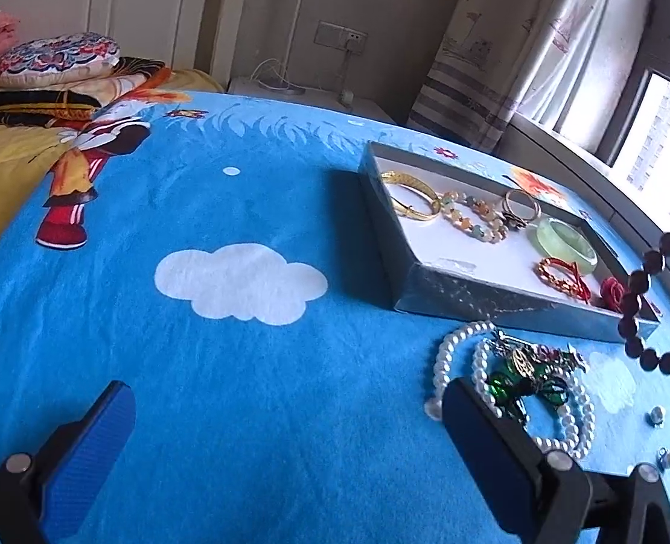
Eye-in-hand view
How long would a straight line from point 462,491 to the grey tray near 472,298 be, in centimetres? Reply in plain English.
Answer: A straight line from point 462,491 to the grey tray near 472,298 would be 10.4 cm long.
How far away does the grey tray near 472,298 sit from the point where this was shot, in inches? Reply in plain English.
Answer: Along the camera's viewing axis, the grey tray near 472,298 is 7.8 in out.
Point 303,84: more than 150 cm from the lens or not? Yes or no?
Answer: No
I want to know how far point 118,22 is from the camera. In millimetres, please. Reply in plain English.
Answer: Point 118,22 has a depth from the camera of 851 mm.
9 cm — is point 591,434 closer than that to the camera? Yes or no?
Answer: No
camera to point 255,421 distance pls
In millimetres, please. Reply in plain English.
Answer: The range from the camera to point 255,421 is 133 mm.
